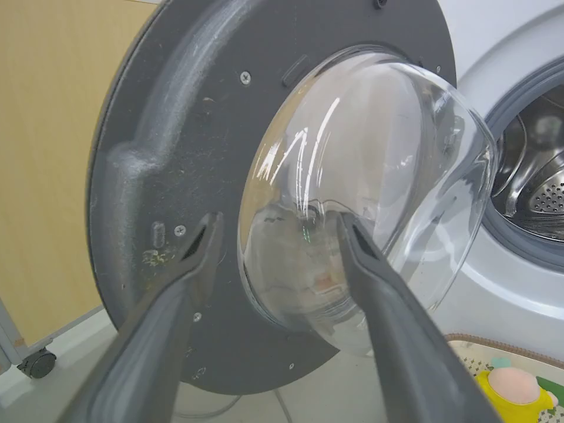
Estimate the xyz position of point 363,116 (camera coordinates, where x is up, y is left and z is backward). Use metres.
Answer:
(0.072, -0.062, -0.214)

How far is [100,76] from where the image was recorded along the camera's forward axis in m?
0.58

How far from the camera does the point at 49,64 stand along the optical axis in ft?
1.66

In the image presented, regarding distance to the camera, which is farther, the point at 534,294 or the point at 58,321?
the point at 58,321

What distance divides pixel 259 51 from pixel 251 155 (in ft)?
0.22

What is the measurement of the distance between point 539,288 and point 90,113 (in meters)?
0.91

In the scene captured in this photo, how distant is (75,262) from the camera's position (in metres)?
0.64

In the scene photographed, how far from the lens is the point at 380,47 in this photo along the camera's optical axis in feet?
0.81

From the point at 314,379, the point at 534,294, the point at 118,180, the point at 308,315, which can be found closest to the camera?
the point at 118,180

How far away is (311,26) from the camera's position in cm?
19.8

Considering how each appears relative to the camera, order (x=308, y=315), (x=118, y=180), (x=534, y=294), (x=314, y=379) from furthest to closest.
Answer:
(x=314, y=379) > (x=534, y=294) > (x=308, y=315) > (x=118, y=180)

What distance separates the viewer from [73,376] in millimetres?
647

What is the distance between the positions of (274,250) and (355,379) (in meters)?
0.55

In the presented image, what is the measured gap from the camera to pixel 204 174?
0.19 m

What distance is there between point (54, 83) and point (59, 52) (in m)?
0.06

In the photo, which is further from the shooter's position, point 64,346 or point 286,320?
point 64,346

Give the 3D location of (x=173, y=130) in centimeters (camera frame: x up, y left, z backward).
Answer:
(4.7, 6.4, -16.7)

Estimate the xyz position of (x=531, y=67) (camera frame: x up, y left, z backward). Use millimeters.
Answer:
(197, -342, -368)

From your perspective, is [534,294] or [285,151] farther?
[534,294]

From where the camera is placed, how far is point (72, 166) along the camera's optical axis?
585mm

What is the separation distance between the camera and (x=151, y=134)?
167 mm

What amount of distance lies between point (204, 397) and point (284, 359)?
1.305ft

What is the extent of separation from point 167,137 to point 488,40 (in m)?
0.44
